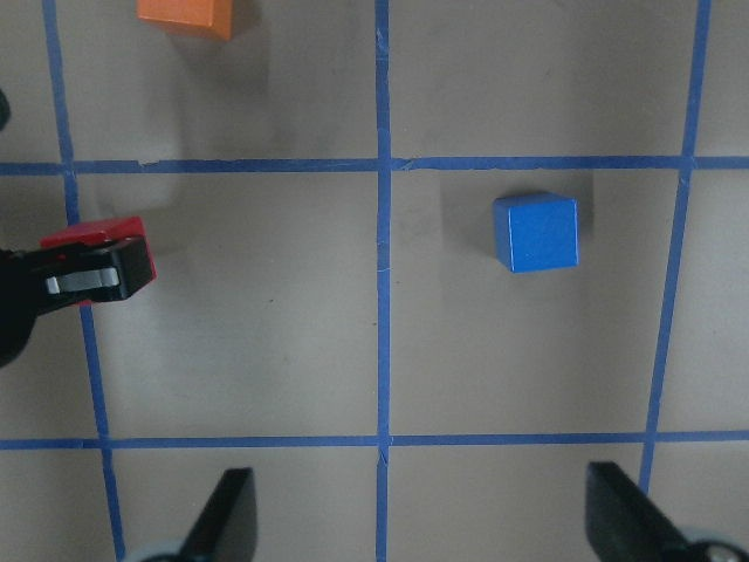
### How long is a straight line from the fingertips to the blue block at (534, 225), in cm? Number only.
26.5

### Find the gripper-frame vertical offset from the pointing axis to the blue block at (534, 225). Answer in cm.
up 7.5

